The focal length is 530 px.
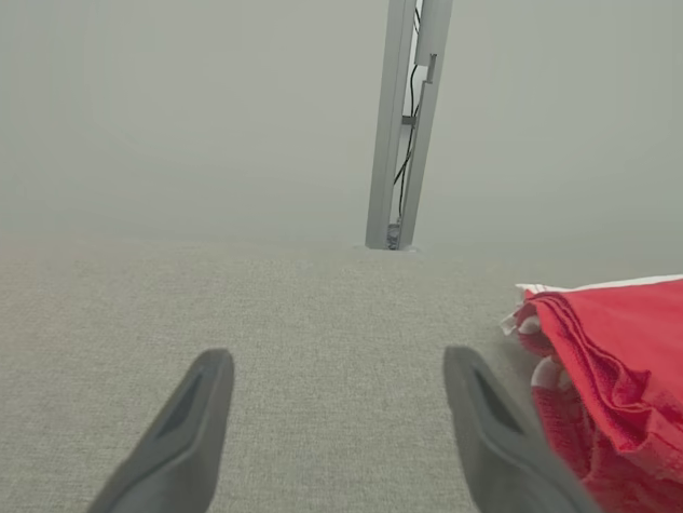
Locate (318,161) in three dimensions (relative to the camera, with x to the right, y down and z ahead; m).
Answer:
(-0.031, -0.126, 0.737)

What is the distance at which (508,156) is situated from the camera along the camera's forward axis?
74.6 centimetres

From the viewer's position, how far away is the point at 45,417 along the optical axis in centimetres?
23.9

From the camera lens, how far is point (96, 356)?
283mm

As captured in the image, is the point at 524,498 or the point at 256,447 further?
the point at 256,447

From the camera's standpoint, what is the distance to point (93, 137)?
71.9cm

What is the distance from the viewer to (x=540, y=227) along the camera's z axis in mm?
788

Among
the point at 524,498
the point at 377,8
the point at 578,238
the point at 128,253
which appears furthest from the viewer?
the point at 578,238

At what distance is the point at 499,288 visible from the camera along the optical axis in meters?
0.399

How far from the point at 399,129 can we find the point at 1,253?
19.55 inches

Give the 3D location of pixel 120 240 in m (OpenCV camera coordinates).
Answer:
(-0.187, -0.013, 0.451)

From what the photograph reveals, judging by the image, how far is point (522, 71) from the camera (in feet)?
2.302

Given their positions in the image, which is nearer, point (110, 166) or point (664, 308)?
point (664, 308)

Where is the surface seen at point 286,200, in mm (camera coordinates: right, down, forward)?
(-78, -77, 758)

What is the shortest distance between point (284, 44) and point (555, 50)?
336mm

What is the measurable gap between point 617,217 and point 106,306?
0.712 m

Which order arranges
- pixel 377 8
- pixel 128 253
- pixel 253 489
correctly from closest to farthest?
pixel 253 489 → pixel 128 253 → pixel 377 8

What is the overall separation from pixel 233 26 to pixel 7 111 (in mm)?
315

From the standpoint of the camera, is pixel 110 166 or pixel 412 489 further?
pixel 110 166

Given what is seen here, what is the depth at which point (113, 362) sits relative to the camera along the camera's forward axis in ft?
0.917

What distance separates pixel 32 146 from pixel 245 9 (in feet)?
1.096

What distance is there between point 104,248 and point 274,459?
0.925 feet

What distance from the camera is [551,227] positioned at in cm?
78.7
